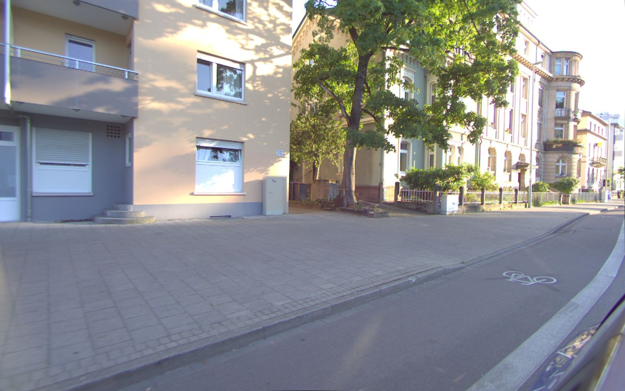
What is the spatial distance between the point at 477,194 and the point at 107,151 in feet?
62.6

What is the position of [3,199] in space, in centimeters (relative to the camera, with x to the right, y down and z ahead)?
(-855, 20, 906)

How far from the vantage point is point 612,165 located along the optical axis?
61735 millimetres

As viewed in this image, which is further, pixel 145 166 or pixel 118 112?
pixel 145 166

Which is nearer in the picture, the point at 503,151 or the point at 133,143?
the point at 133,143

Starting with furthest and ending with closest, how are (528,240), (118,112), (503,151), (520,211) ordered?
(503,151) → (520,211) → (528,240) → (118,112)

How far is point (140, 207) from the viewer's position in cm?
973

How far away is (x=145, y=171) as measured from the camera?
9805 millimetres

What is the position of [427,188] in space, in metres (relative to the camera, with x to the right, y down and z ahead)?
(6.62, -0.19, 17.92)

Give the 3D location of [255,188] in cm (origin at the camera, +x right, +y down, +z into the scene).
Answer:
(-200, -12, 1215)

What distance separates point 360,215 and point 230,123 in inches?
243

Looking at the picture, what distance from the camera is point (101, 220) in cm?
901

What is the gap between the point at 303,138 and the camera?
17811 mm

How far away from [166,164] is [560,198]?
31961 mm

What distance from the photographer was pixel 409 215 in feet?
47.4

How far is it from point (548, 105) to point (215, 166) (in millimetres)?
40228

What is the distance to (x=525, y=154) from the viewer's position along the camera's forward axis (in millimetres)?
33062

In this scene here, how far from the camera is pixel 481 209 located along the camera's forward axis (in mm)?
18735

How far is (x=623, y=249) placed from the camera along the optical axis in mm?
8521

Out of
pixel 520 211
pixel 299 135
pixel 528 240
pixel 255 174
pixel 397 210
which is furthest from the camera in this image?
pixel 520 211

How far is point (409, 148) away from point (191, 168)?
1456cm

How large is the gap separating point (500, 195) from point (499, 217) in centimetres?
658

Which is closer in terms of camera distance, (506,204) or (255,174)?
(255,174)
